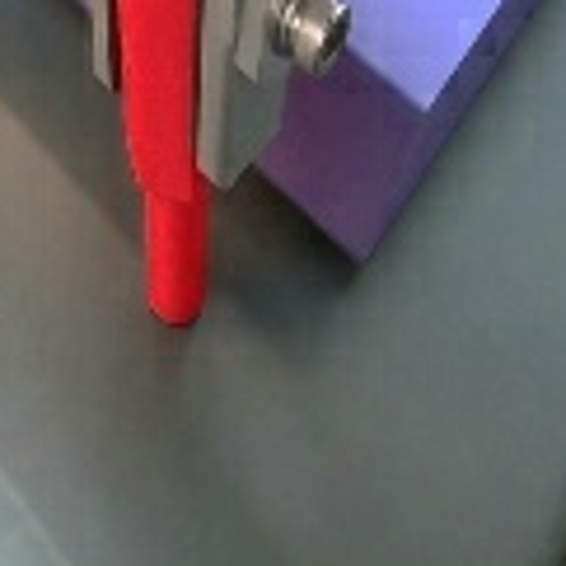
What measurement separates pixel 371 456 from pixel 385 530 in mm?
14

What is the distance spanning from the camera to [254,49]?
12.2cm

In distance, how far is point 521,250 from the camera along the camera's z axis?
0.741 feet

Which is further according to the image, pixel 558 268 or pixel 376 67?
pixel 558 268

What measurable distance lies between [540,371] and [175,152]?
0.12 meters

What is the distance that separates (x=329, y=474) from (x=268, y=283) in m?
0.04

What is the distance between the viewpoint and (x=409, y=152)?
0.568 ft

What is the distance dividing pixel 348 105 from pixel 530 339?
0.251ft

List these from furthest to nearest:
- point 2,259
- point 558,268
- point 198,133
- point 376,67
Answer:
point 558,268 > point 2,259 > point 376,67 > point 198,133

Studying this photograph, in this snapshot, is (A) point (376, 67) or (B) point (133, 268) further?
(B) point (133, 268)

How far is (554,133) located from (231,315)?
4.59 inches

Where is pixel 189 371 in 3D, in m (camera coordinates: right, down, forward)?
(-0.024, 0.017, 0.189)

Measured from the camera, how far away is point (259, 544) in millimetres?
177

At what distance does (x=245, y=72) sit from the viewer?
12.6 cm

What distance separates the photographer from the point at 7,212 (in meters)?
0.20

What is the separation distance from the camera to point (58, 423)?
0.580ft

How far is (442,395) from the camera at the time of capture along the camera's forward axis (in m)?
0.20

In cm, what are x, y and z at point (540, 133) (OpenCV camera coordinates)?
(7.9, -3.6, 24.5)

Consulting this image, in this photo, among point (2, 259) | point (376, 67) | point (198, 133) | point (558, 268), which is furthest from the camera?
point (558, 268)

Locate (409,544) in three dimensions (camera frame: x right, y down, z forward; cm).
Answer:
(2.9, 4.7, 18.5)

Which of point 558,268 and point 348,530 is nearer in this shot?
point 348,530

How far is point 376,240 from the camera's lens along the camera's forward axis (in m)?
0.20

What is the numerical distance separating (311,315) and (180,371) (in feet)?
0.12
